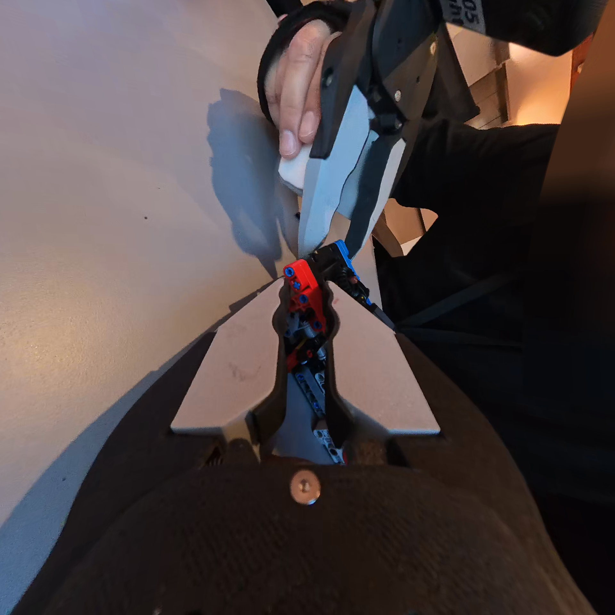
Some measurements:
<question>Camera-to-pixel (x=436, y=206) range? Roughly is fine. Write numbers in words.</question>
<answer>Forty-one centimetres</answer>
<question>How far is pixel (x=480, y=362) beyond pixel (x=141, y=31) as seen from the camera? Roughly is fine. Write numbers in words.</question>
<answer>Thirteen centimetres</answer>
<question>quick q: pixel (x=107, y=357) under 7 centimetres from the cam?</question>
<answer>No</answer>
